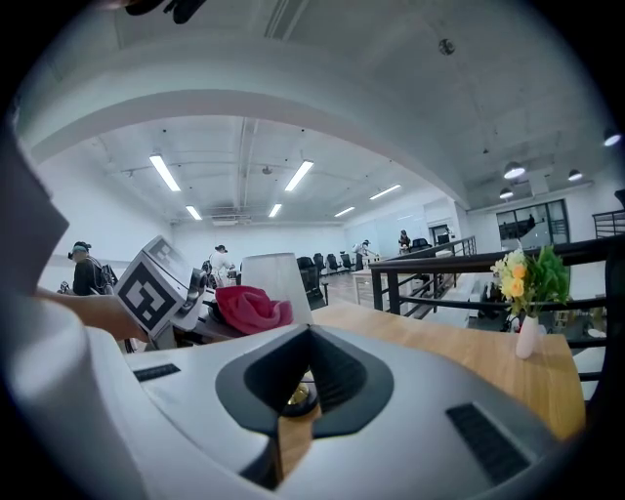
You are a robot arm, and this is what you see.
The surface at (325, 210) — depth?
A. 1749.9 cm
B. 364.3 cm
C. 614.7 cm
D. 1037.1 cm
C

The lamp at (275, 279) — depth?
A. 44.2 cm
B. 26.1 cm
B

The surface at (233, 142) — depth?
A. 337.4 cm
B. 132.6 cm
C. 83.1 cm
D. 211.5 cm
D

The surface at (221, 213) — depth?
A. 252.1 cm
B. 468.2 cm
B

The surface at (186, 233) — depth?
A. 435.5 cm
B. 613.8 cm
A

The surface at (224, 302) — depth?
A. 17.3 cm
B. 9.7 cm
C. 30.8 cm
A

